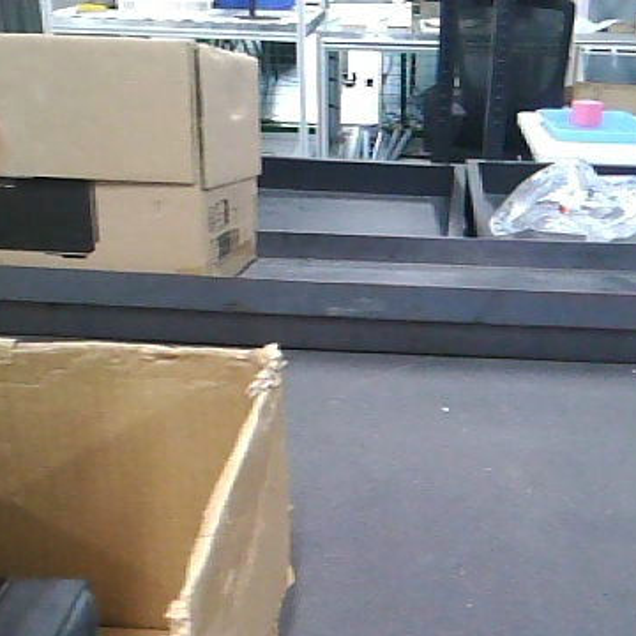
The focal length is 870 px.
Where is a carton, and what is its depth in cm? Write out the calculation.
Location: (149, 122)
Edge pixels: (84, 268), (93, 38)
Size in pixels = √((93 - 84)² + (268 - 38)²) = 230 px
Actual size ≈ 22.8 cm
Depth = focal length · actual size / size in pixels = 870 · 22.8 / 230 = 86.2 cm
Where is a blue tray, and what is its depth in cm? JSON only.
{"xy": [608, 131], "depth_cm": 219.6}
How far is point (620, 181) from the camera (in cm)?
163.2
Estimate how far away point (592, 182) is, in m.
1.612
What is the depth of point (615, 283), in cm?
112.4
